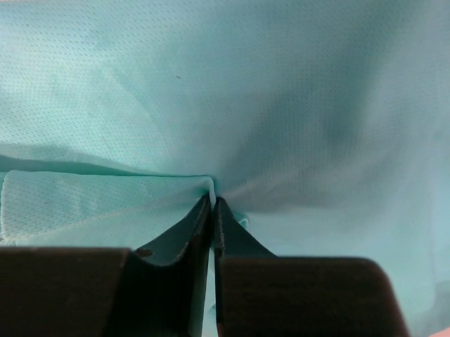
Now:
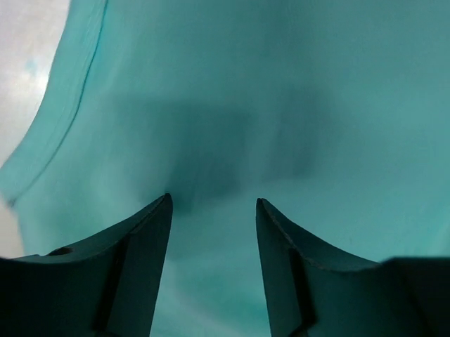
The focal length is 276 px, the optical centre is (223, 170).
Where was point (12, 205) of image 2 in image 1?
out of view
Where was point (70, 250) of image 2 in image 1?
on the gripper
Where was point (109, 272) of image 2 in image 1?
on the gripper
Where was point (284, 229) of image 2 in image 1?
on the gripper
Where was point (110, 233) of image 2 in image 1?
on the gripper
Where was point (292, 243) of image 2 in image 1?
on the gripper
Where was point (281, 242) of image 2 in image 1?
on the gripper
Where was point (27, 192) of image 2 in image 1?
out of view
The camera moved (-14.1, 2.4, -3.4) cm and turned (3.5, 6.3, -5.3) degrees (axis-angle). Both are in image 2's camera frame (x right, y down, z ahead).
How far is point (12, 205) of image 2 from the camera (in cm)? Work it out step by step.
Same point in image 1: out of view, so can't triangulate
Depth ≈ 15.1 cm
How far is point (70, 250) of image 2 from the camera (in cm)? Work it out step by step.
Same point in image 1: it moves with the camera, so can't triangulate
Depth ≈ 7.5 cm
